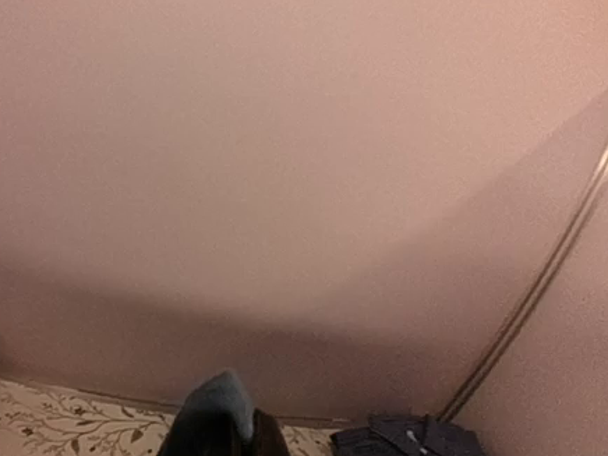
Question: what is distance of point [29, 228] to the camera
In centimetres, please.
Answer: ~53.2 cm

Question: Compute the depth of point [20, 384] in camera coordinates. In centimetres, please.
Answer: ~61.7 cm

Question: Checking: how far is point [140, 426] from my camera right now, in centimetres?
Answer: ~67.4 cm

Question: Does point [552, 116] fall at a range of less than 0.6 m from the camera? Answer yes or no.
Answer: No

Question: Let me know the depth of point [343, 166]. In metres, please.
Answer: ~0.642 m

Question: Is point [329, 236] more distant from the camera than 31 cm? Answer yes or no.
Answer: Yes

